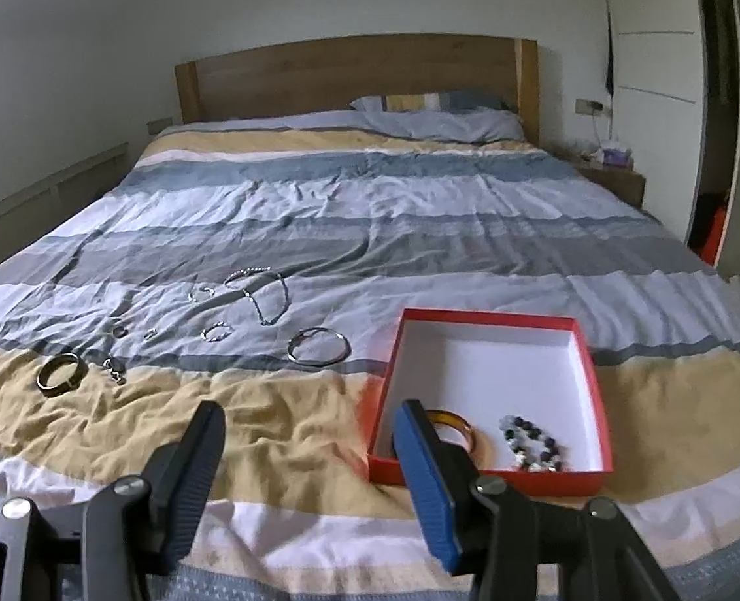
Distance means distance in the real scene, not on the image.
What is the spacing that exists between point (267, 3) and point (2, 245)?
1.692 meters

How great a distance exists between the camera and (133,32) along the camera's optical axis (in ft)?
5.202

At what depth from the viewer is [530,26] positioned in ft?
5.117

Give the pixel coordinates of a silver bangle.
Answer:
(319, 347)

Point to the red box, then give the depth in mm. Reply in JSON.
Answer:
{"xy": [588, 380], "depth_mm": 350}

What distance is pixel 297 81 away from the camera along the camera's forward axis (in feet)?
5.694

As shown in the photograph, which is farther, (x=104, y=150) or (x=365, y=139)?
(x=104, y=150)

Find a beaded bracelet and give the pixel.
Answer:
(532, 442)

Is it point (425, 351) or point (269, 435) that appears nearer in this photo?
point (269, 435)

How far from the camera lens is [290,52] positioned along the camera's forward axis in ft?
5.468

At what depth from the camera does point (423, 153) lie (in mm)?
1346

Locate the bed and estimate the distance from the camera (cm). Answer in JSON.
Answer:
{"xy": [382, 204], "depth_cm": 87.2}

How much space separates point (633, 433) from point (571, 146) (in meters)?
1.984

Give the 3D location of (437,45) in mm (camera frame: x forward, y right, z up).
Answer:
(1623, 366, 1207)

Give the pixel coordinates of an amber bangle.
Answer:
[460,426]

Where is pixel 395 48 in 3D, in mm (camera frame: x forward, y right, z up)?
(1644, 164, 1193)

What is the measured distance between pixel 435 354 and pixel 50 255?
2.937ft

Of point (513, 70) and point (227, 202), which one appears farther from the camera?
point (513, 70)

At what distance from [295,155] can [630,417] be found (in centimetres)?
132.0

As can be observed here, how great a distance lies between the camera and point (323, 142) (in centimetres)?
146.2

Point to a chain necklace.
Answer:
(267, 298)

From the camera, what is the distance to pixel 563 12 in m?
1.492

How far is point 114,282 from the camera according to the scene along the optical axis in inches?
23.59
